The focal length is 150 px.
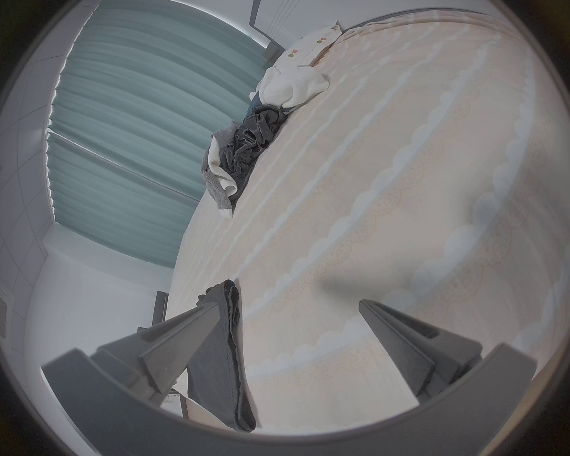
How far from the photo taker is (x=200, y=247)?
0.576 m

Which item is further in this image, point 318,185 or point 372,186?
point 318,185

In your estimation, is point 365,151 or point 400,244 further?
point 365,151

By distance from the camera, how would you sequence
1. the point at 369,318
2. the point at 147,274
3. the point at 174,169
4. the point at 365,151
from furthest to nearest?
the point at 147,274 → the point at 174,169 → the point at 365,151 → the point at 369,318

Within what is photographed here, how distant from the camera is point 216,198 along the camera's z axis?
15.84 inches

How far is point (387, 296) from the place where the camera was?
0.281 ft

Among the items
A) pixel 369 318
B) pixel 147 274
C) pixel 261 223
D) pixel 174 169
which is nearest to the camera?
pixel 369 318

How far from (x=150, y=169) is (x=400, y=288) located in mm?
2047

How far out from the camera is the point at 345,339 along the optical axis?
9.4 cm

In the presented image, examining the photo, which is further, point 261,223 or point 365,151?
point 261,223

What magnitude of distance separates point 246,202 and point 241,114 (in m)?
1.391

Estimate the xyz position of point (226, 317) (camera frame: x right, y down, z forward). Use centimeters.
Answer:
(-8.3, 12.6, 19.4)

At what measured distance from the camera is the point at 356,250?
0.380ft

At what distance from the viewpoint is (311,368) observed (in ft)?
0.330

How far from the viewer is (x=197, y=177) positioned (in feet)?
4.996

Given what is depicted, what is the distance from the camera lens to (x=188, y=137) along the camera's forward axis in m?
1.215

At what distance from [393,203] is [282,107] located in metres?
0.376

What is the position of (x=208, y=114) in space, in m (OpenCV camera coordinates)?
(-0.707, -1.052, 1.128)

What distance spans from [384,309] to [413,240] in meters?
0.051

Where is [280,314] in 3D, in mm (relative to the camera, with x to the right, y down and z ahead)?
(-4, 91, 150)

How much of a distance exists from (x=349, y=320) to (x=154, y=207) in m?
2.272

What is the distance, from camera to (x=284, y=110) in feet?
1.120

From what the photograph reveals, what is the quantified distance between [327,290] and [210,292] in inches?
8.37
